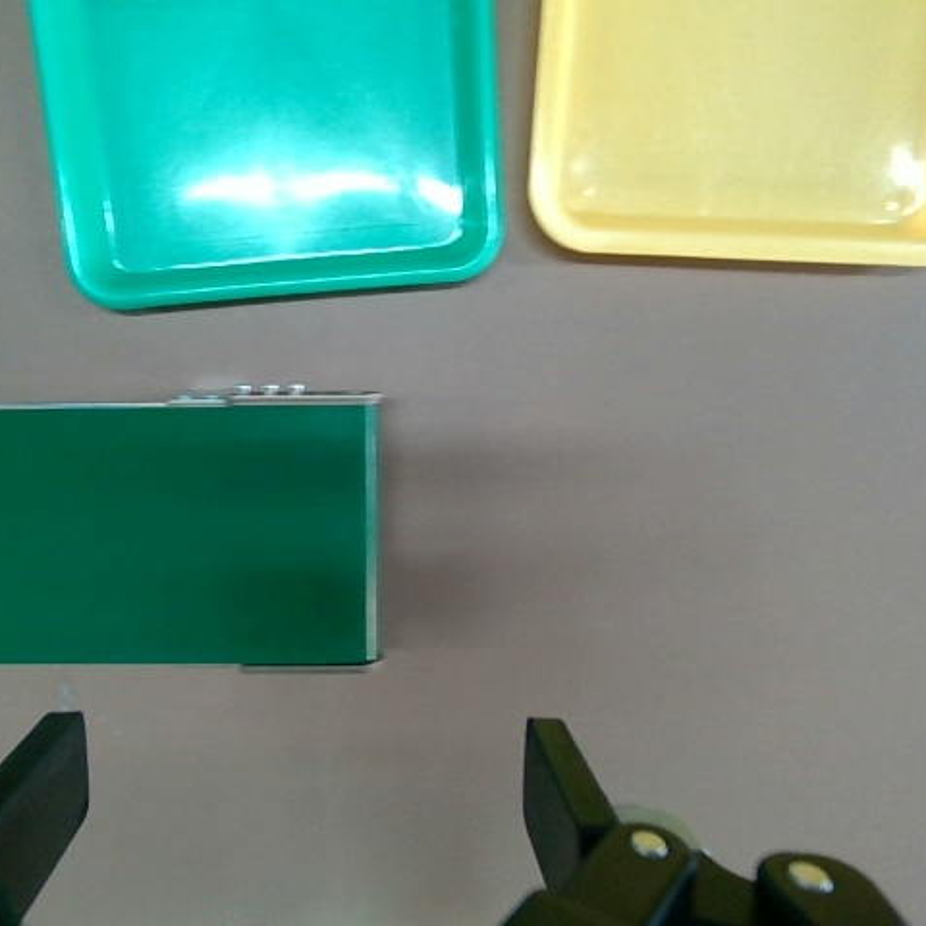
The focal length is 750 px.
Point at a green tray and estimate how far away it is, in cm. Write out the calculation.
Position in the image: (251, 149)
Endpoints: (52, 156), (496, 139)
Apparent size = sqrt((496 - 52)^2 + (156 - 139)^2) = 444 px
Real size: about 25.0 cm
Depth = focal length * real size / apparent size = 750 * 25.0 / 444 = 42.2 cm
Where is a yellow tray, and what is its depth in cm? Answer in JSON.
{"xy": [745, 130], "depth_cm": 43.3}
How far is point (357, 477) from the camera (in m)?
0.410
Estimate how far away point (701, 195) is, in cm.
44.0
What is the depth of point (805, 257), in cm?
42.9
